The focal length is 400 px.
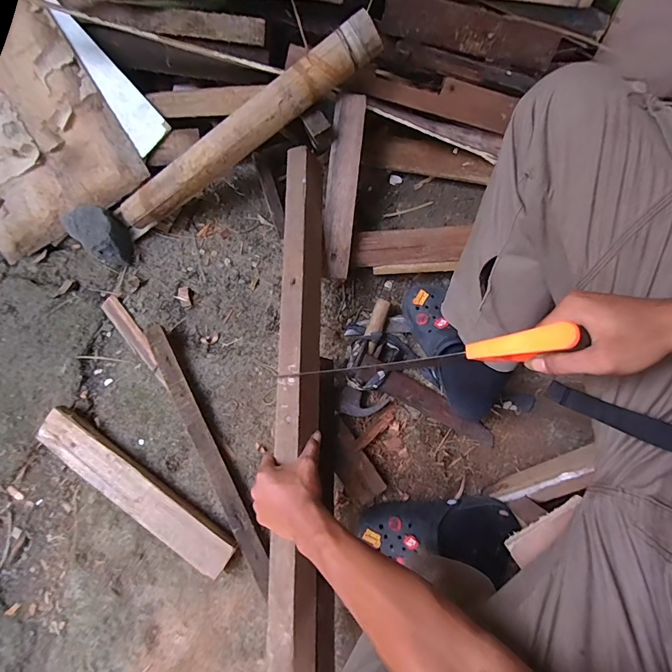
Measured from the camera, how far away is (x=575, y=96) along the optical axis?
14.25 inches

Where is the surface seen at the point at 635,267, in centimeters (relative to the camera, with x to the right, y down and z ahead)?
(29.2, -6.7, 37.6)

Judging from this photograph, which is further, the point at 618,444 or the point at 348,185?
the point at 348,185

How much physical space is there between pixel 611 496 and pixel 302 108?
2.217ft

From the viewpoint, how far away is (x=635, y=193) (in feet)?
1.184

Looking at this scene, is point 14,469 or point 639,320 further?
point 14,469

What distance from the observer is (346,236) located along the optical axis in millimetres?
693

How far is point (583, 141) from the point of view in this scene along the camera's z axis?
368 mm

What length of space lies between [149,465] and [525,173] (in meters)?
0.733

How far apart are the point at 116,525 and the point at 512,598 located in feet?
2.067

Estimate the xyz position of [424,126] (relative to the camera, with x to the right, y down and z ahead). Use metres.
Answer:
(0.166, -0.391, 0.725)

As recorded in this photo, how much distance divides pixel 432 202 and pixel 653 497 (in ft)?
1.991

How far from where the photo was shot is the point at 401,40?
0.668 m

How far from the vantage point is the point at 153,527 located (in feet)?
2.193

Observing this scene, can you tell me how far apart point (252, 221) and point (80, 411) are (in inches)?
18.83

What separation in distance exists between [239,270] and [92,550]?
0.546m

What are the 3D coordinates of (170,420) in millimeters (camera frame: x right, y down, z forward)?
(-298, 152, 733)

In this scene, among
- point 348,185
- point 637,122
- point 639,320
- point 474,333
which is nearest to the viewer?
point 639,320

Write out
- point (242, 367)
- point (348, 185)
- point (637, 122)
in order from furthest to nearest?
point (242, 367) → point (348, 185) → point (637, 122)

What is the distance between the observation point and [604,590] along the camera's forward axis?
352 millimetres

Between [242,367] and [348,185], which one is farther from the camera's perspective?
[242,367]

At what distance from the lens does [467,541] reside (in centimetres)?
58.6

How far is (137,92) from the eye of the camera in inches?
29.30
